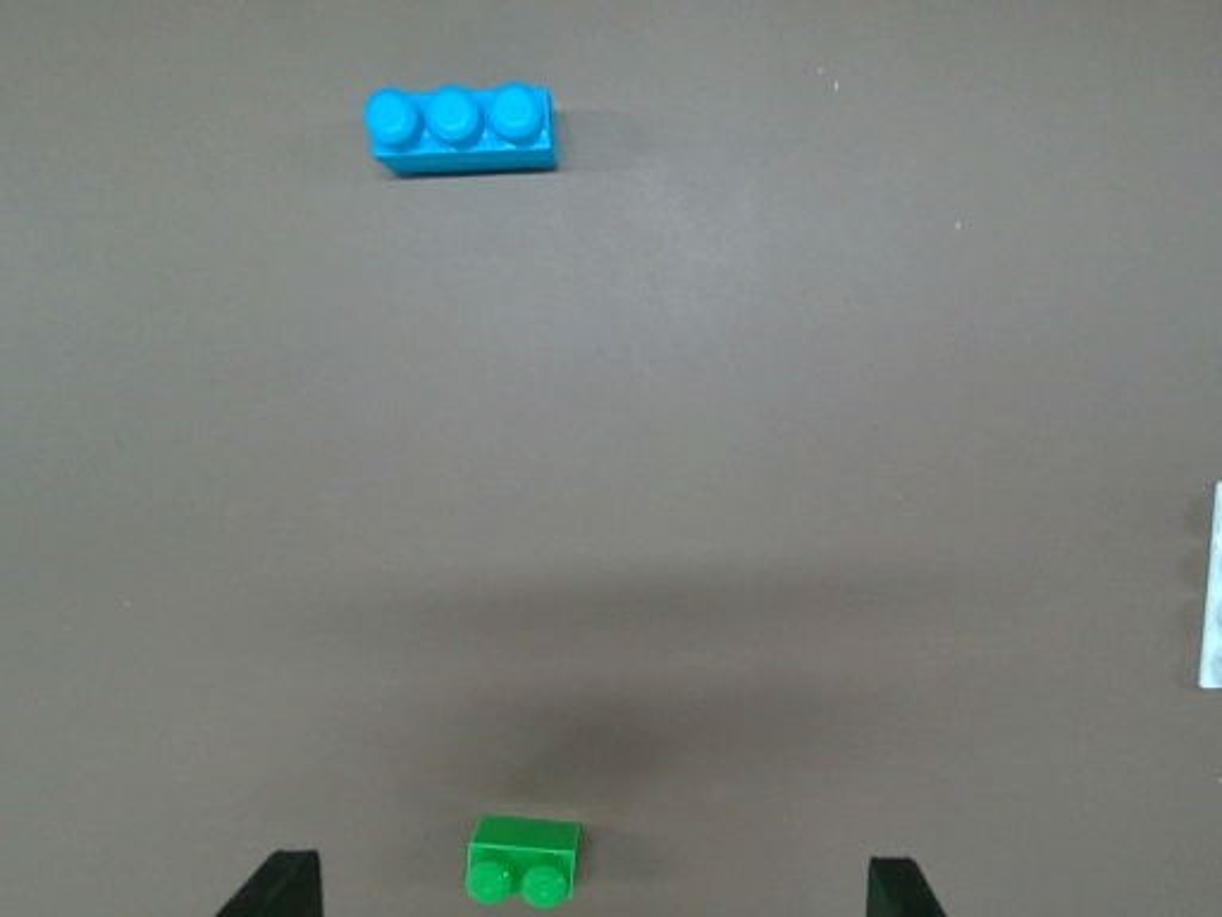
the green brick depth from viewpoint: 0.536m.
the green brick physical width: 0.064m.
